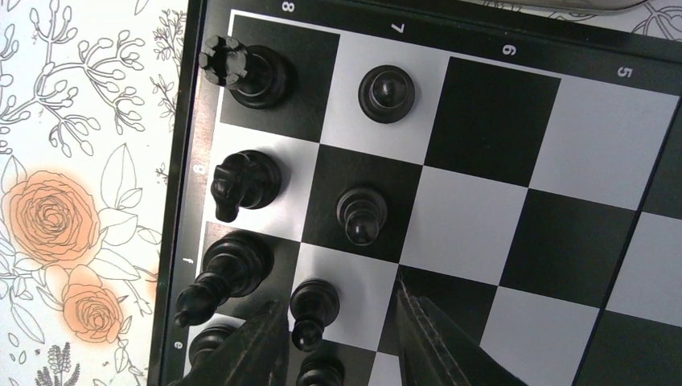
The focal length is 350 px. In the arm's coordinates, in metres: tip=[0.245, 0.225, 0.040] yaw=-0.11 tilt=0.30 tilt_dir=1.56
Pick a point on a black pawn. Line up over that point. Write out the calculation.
Black pawn: at (314, 303)
Going straight down, the gripper lands at: (351, 293)
Error right in the picture ≈ -0.011 m
Error up in the picture ≈ 0.001 m
Picture right, in the arm's axes = (cos(yaw), sin(yaw)) = (cos(-0.11), sin(-0.11)) = (0.994, -0.110)
Picture up, in the arm's axes = (-sin(yaw), cos(yaw)) = (0.110, 0.994)
Move = error right × picture right + error up × picture up = -0.011 × (0.994, -0.110) + 0.001 × (0.110, 0.994) = (-0.011, 0.002) m
Target = tip + move = (0.245, 0.225) + (-0.011, 0.002) = (0.234, 0.227) m
Distance to move = √((-0.011)² + 0.002²) = 0.011 m
Lined up before the move (within 0.02 m)? 0.011 < 0.02, so yes
